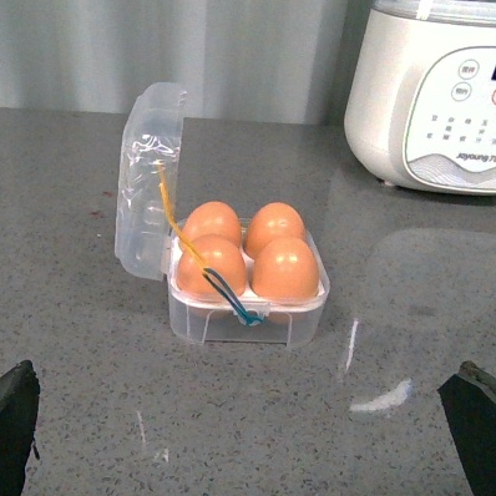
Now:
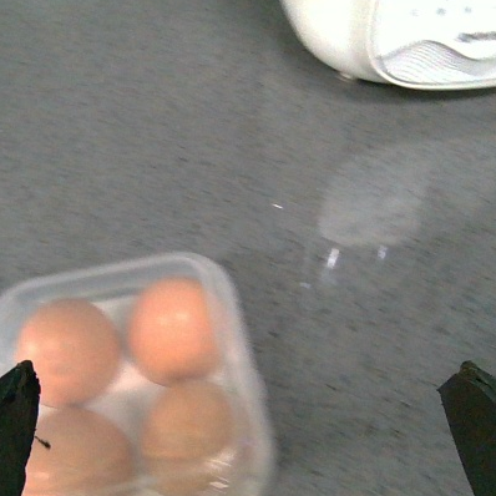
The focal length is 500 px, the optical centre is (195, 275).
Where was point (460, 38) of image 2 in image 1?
[459, 156]
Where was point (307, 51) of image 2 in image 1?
[361, 165]
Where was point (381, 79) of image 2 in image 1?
[410, 179]
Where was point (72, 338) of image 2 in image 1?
[221, 215]
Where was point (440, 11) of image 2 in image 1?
[445, 137]
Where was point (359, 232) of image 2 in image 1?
[388, 248]
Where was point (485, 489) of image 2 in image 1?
on the gripper
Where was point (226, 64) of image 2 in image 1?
[307, 169]
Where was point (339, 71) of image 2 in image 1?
[383, 180]
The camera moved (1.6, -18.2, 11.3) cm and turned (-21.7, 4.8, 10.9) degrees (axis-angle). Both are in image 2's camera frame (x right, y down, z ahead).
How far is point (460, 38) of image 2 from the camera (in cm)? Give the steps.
Same point in image 1: (459, 156)
Lens distortion: small
Corrected for the turn = (459, 156) rotated by (21.7, -4.8, -10.9) degrees = (404, -121)
Disparity in y = -121 - 38 = -159 px
Pixels from centre = -121 - 275 = -396 px
Depth = (focal length * move down - pixels from centre * move ahead) / disparity = (500 * (-18.2) - (-396) * 11.3) / (-159) = (-9100 - (-4474.8)) / (-159) = -4625.2 / (-159) = 29.1 cm
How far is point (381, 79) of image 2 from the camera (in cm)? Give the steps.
Same point in image 1: (410, 179)
Lens distortion: small
Corrected for the turn = (410, 179) rotated by (21.7, -4.8, -10.9) degrees = (351, -80)
Disparity in y = -80 - 79 = -159 px
Pixels from centre = -80 - 275 = -355 px
Depth = (focal length * move down - pixels from centre * move ahead) / disparity = (500 * (-18.2) - (-355) * 11.3) / (-159) = (-9100 - (-4011.5)) / (-159) = -5088.5 / (-159) = 32.0 cm
